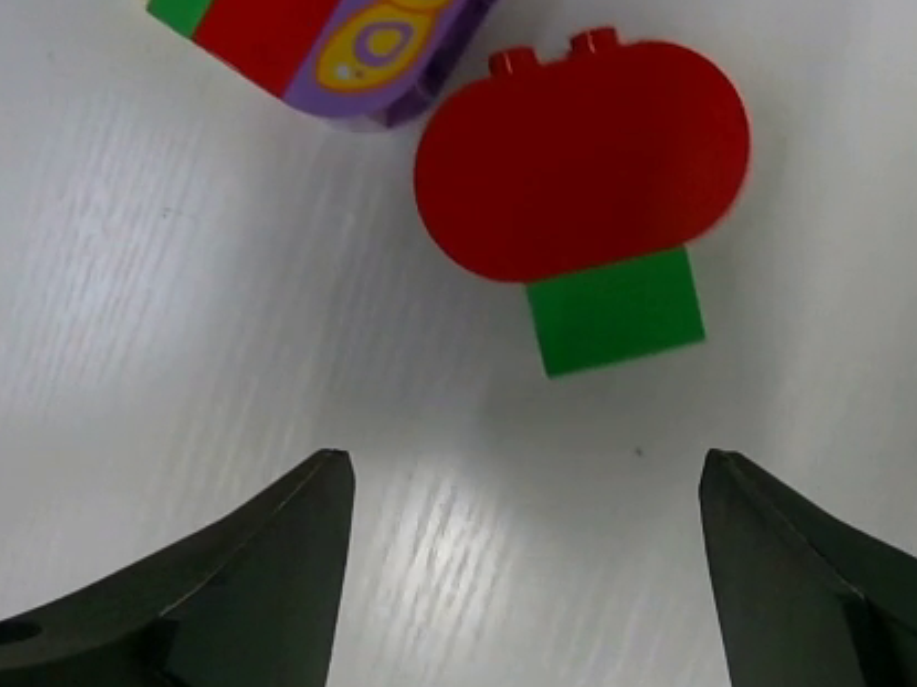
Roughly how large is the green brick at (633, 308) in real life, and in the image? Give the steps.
Actual span ≈ 3.1 cm
Opposite edges: (538, 332), (695, 293)
Span in the image = sqrt((695 - 538)^2 + (332 - 293)^2) = 162 px
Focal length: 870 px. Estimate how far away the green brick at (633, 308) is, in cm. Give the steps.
Depth = focal length * actual span / span in the image = 870 * 3.1 / 162 = 16.6 cm
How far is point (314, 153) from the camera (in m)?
0.189
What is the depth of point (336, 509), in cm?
14.3
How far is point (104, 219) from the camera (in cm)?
19.0
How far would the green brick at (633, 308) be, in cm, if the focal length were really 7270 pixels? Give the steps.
Depth = focal length * actual span / span in the image = 7270 * 3.1 / 162 = 139.1 cm
